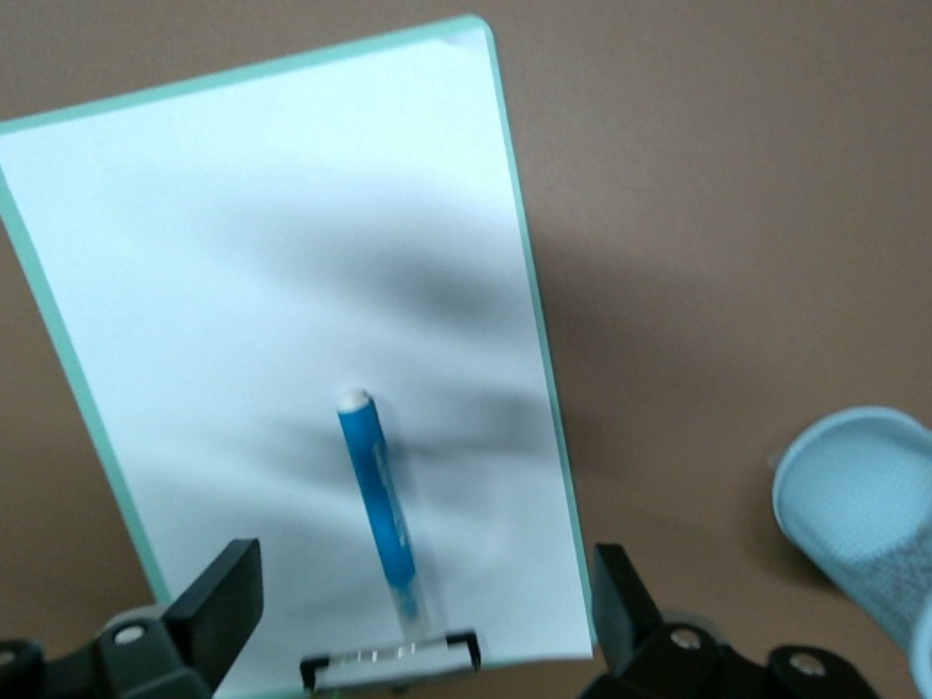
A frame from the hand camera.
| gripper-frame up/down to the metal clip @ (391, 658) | Down 11.8 centimetres. |
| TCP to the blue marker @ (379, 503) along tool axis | 9.9 centimetres. |
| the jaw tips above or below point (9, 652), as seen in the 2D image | Above. |
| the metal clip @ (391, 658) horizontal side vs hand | Left. |
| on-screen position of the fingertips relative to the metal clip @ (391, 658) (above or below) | Above. |
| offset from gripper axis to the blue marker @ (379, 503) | Left 3.1 centimetres, down 2.3 centimetres. |
